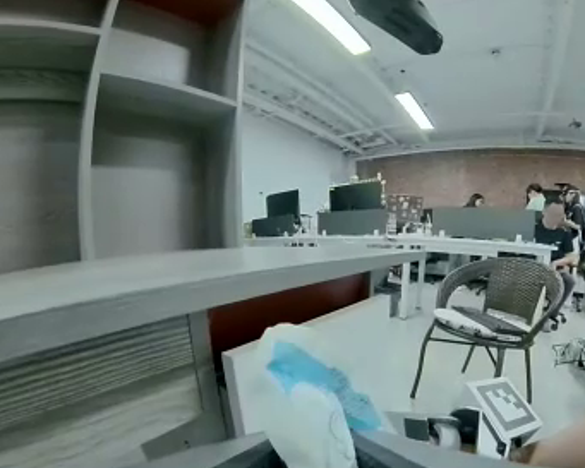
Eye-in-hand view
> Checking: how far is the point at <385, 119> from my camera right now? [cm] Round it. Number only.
448
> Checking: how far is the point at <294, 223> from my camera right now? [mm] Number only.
3308
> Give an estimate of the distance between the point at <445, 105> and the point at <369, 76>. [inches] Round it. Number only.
63
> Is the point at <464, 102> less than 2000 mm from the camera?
no
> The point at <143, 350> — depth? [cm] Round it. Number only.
11
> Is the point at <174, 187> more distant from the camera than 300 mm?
yes
